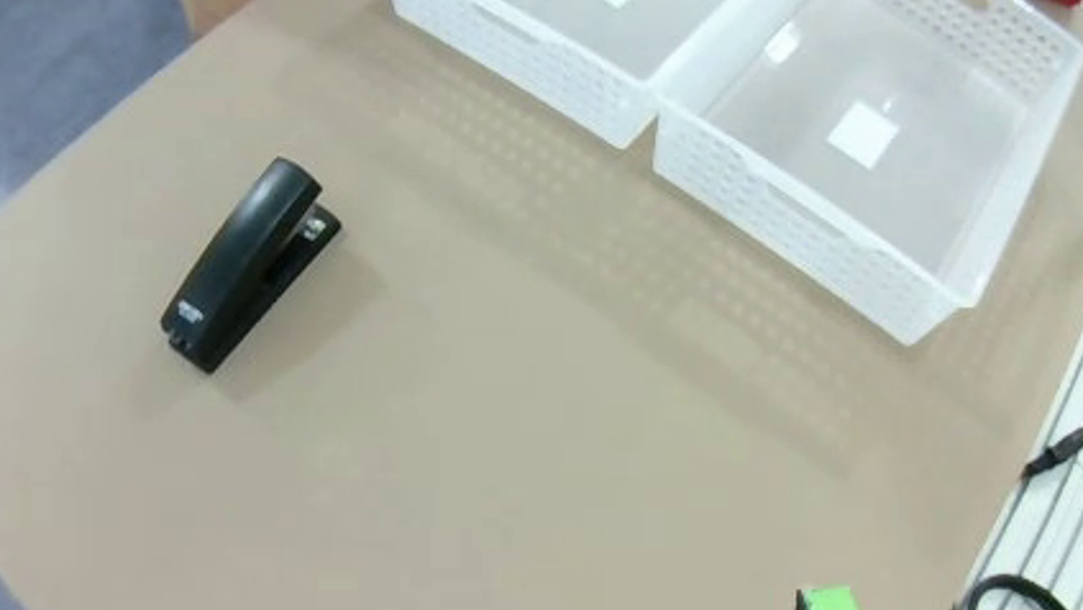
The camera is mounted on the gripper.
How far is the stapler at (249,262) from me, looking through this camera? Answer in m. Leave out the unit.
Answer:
0.483
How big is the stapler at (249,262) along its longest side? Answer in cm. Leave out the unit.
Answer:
11.8
